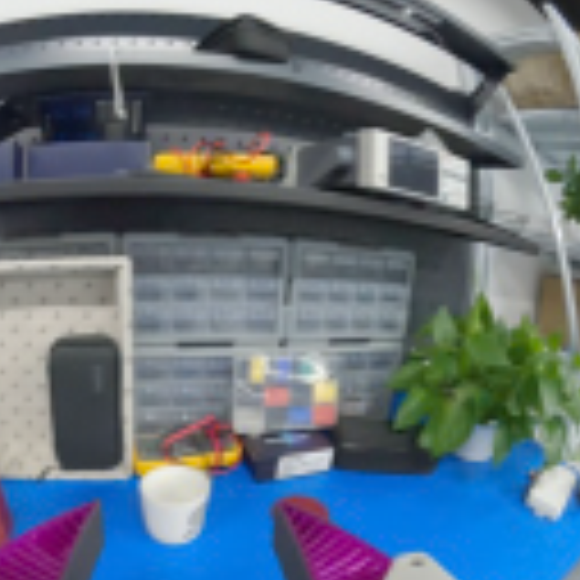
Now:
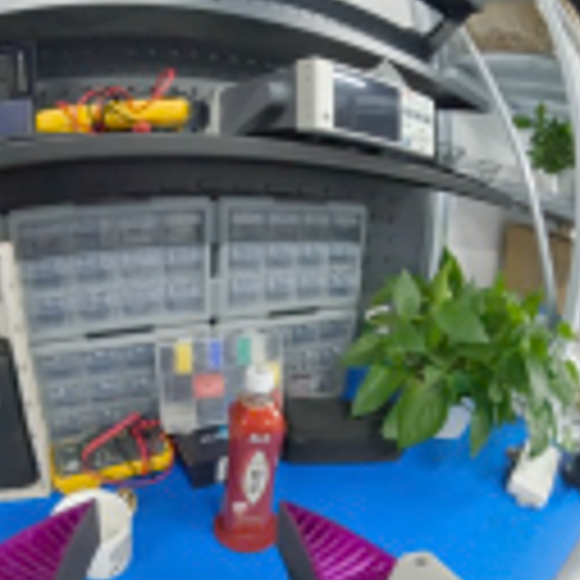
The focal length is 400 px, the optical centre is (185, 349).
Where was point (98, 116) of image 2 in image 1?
[205, 164]
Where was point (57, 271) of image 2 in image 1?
[158, 287]
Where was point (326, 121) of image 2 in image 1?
[382, 180]
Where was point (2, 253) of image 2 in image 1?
[123, 264]
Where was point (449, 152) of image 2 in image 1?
[490, 206]
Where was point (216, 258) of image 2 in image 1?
[289, 289]
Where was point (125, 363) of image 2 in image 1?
[206, 371]
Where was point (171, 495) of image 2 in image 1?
[236, 486]
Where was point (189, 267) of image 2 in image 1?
[267, 295]
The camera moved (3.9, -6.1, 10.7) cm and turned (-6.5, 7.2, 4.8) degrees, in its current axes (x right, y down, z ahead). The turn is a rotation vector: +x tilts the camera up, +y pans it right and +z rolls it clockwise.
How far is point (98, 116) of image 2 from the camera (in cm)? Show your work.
Match in image 1: (205, 164)
Lens distortion: too large to triangulate
Estimated depth ≈ 38.6 cm
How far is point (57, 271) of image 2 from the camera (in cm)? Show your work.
Match in image 1: (158, 287)
Lens distortion: too large to triangulate
Estimated depth ≈ 51.0 cm
